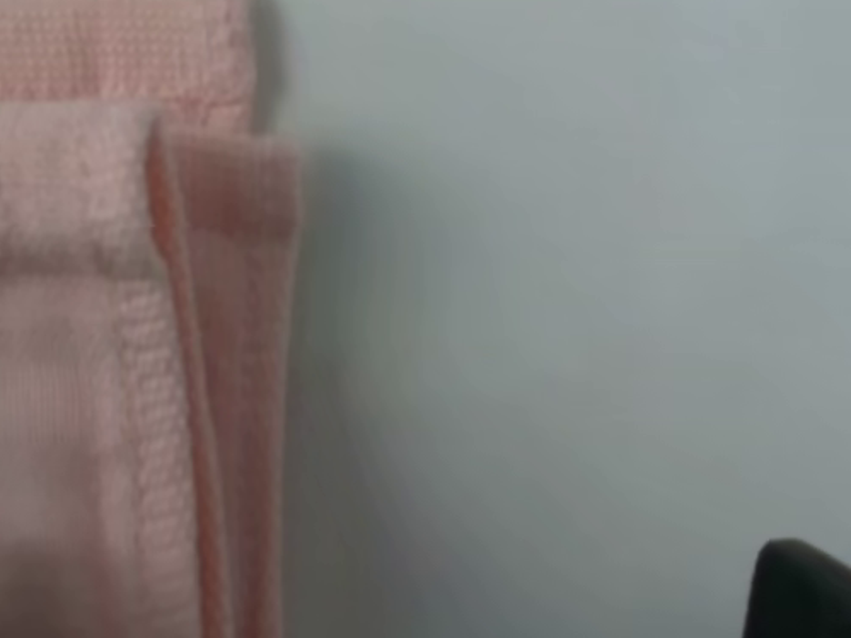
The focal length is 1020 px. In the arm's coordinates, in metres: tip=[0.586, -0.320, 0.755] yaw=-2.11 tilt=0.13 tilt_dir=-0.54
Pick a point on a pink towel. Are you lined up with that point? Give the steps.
Pink towel: at (166, 45)
Where the gripper would land: (335, 451)
Error right in the picture ≈ -0.023 m
Error up in the picture ≈ 0.061 m
Picture right, in the arm's axes = (cos(yaw), sin(yaw)) = (cos(-2.11), sin(-2.11)) = (-0.513, -0.858)
Picture up, in the arm's axes = (-sin(yaw), cos(yaw)) = (0.858, -0.513)
Move = error right · picture right + error up · picture up = -0.023 · (-0.513, -0.858) + 0.061 · (0.858, -0.513) = (0.064, -0.012) m
Goal = tip + move = (0.586, -0.320) + (0.064, -0.012) = (0.650, -0.332) m
Distance to move = √(0.064² + (-0.012)²) = 0.065 m
Lined up (within 0.02 m)? 0.065 ≥ 0.02, so no
